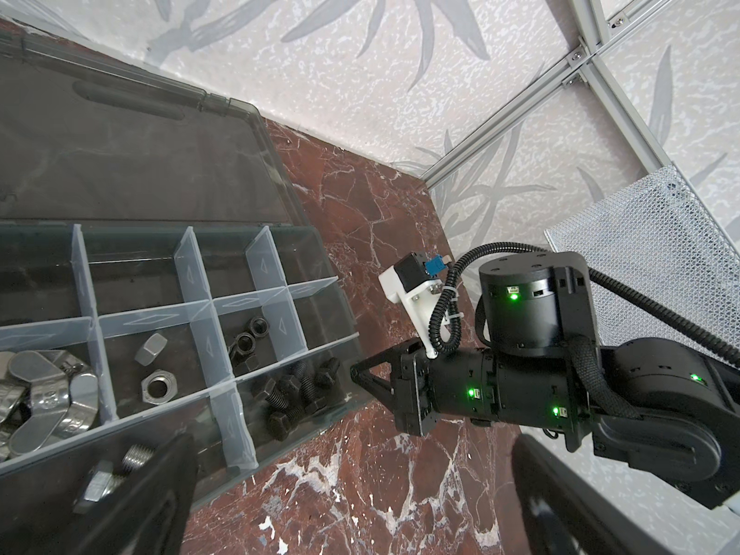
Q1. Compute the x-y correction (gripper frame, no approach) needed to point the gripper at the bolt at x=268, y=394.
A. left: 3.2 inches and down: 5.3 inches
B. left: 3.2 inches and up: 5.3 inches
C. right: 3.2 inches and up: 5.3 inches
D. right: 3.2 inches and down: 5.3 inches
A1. A

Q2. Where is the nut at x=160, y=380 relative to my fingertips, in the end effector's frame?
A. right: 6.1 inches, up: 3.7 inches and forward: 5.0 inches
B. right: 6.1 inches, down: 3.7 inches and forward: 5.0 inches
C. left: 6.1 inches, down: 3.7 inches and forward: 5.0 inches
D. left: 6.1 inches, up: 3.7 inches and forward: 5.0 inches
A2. C

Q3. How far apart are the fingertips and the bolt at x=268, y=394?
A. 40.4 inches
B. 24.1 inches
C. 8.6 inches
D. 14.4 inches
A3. C

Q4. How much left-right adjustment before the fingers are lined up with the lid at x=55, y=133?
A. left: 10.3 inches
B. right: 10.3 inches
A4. A

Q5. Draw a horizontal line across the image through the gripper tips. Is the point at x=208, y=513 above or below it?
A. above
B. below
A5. B

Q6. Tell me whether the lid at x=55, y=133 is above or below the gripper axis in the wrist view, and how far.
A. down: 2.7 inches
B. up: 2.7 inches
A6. B

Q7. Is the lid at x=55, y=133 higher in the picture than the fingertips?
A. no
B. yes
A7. B

